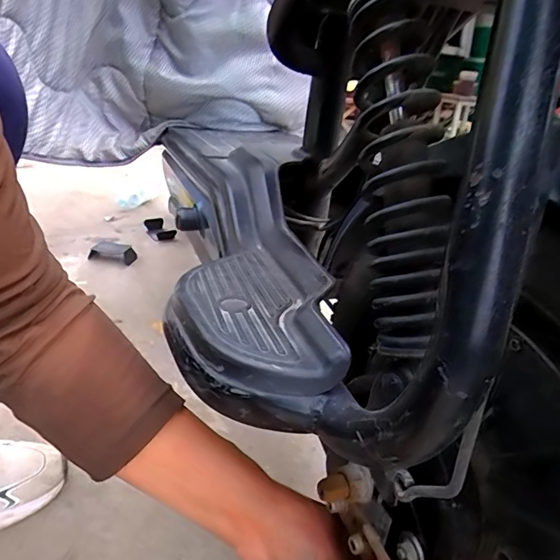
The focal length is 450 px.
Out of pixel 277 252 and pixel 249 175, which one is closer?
pixel 277 252

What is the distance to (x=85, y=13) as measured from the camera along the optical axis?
778 mm

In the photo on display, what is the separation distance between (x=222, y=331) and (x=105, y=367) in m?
0.128

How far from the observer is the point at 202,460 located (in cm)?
32.8

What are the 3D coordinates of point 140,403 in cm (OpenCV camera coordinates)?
(-10.2, 9.0, 32.7)

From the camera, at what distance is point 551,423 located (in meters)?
0.230

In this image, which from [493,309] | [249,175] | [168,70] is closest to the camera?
[493,309]

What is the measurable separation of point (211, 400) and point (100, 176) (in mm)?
1668

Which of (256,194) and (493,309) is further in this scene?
(256,194)

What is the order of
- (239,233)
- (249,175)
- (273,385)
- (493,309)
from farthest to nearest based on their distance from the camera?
1. (249,175)
2. (239,233)
3. (273,385)
4. (493,309)

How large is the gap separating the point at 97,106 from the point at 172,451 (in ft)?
2.397

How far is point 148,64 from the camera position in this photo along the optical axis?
788 mm

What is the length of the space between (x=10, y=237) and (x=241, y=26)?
60.6 centimetres

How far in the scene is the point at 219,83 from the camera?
78.9 cm

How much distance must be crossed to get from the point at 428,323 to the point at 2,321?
0.846 feet

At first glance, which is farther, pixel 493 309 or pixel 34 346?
pixel 34 346

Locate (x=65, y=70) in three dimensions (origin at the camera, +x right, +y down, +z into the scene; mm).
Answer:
(-391, -381, 816)

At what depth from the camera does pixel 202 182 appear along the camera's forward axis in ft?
1.697

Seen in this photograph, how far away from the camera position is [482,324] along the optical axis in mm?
147

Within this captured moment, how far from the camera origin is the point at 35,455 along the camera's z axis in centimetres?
50.7

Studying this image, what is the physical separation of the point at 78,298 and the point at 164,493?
0.157m

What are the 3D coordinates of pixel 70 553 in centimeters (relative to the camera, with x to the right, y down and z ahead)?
(-21.0, 27.4, 45.0)

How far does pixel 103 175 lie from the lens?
1.704m
